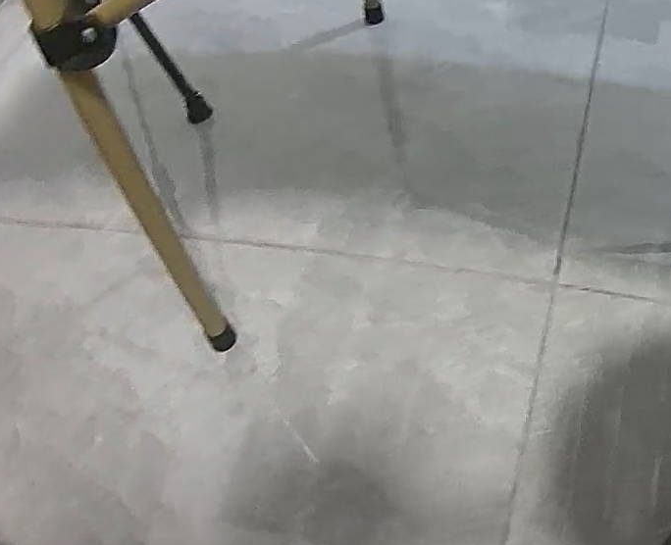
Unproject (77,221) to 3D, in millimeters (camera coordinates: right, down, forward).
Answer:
(-270, -60, 730)

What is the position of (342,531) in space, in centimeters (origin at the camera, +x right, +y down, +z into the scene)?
(0.1, 17.7, 48.5)

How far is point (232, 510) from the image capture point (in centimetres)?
51.3

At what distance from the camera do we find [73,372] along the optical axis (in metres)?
0.62

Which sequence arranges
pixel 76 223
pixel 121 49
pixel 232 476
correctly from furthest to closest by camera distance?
1. pixel 121 49
2. pixel 76 223
3. pixel 232 476

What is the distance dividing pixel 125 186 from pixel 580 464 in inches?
13.93

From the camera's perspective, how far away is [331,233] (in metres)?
0.64

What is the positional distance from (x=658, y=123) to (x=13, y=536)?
68.4 centimetres

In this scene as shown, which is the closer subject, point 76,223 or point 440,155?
point 440,155

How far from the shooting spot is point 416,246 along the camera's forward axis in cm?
61.1

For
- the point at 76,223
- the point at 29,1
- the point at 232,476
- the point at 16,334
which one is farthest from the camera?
the point at 76,223

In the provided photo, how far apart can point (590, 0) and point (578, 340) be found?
0.46 meters

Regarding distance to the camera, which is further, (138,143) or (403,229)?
(138,143)

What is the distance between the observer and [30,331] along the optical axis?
66.0 cm

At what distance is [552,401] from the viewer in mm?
505

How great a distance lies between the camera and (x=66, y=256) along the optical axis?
0.70 meters

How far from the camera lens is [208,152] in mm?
738

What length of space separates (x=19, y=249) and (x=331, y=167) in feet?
1.12

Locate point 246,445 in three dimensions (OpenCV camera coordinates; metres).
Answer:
(-0.069, 0.127, 0.540)

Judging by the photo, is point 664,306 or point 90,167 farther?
point 90,167

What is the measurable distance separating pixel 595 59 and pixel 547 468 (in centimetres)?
44.6

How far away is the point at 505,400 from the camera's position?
51.3cm

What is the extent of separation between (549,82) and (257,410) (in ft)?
1.39
